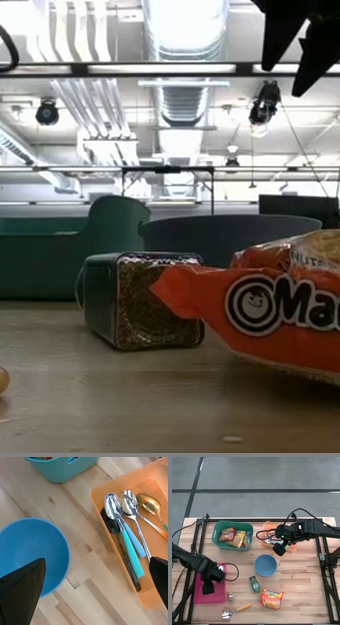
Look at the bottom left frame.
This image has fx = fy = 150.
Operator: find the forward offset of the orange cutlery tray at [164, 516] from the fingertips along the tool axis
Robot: 26.0cm
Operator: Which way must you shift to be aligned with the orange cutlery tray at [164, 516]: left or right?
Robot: right
